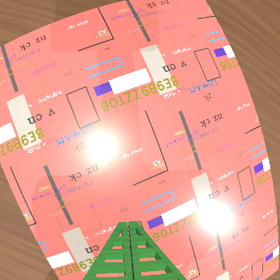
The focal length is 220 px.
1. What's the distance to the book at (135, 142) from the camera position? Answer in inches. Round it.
roughly 4 inches
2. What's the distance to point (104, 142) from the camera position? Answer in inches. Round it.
roughly 4 inches
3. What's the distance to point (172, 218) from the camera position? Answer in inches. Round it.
roughly 4 inches
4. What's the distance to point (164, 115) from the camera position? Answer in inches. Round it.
roughly 4 inches
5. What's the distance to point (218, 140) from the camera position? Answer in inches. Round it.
roughly 5 inches
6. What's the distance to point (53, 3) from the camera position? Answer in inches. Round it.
roughly 4 inches
